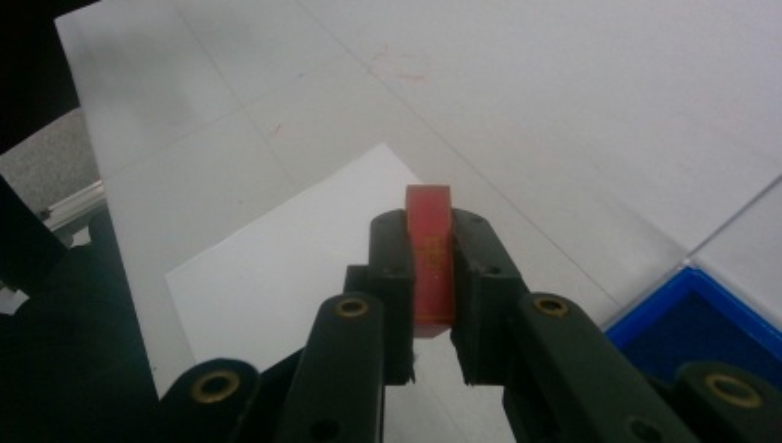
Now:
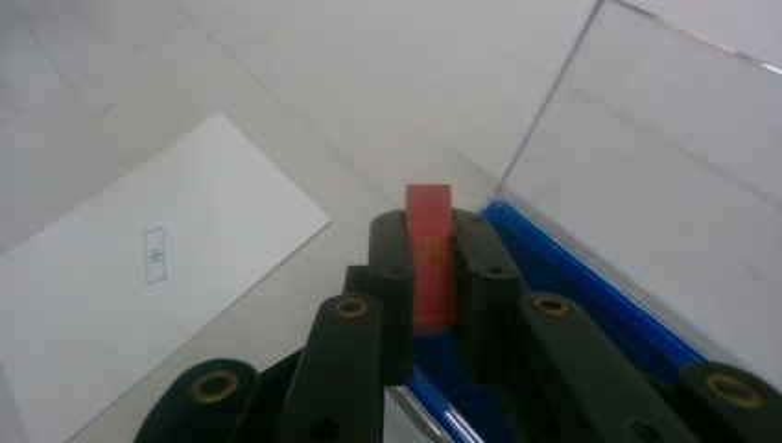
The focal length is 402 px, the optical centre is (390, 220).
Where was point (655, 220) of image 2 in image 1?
out of view
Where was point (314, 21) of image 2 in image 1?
[469, 62]
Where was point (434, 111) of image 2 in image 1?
[600, 163]
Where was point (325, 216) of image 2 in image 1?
hidden
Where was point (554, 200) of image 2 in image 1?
[741, 270]
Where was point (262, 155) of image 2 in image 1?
hidden
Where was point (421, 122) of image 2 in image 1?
[587, 173]
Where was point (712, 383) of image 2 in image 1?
on the gripper
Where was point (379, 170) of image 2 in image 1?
[546, 218]
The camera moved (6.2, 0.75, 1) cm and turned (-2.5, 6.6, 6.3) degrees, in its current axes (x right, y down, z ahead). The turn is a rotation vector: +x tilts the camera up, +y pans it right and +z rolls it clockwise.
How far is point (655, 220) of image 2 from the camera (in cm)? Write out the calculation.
Same point in image 1: out of view, so can't triangulate
Estimated depth ≈ 18.1 cm
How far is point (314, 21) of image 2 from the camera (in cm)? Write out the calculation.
Same point in image 1: (469, 62)
Lens distortion: small
Corrected for the turn = (469, 62) rotated by (2.5, -6.6, -6.3) degrees = (404, 38)
Parallax in x = 404 − 314 = 90 px
Pixels from centre = 404 − 390 = 14 px
Depth = (focal length × move right − pixels from centre × move ahead) ÷ parallax = (402 × 6.2 − 14 × 1) ÷ 90 = (2492.4 − 14) ÷ 90 = 2478.4 ÷ 90 = 27.5 cm
